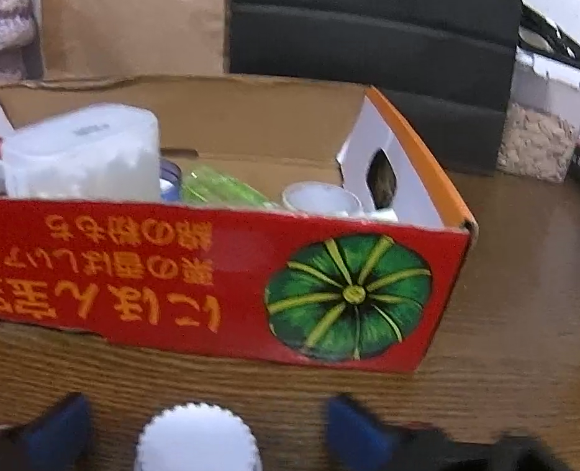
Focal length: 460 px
### Based on this photo, what's the distance between the brown wooden table near (520, 340) and the white ribbed plastic bottle cap near (198, 460)?
~17.3cm.

### What's the distance to the brown wooden table near (520, 340) from the camera position?
~21.3cm.

### please estimate depth for the spot at pixel (215, 366)
~17.7cm.

### i need the depth for the white ribbed plastic bottle cap near (198, 460)
~12.2cm.

### Please report the distance between the lens and the spot at pixel (49, 91).
~33.9cm.

